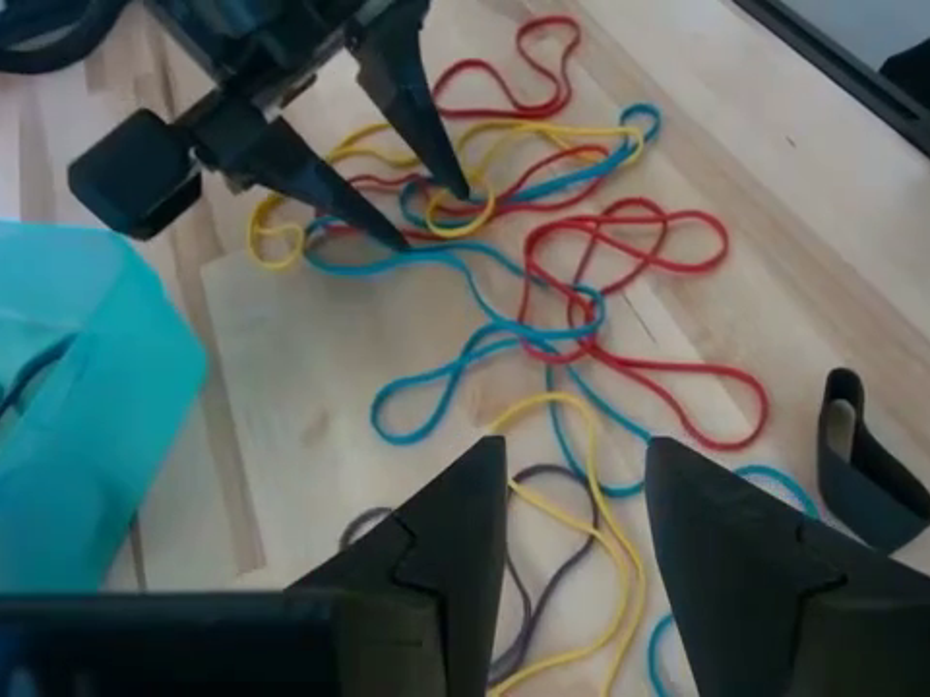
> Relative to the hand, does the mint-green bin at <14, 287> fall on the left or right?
left
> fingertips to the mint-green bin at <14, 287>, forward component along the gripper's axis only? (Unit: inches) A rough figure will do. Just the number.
7
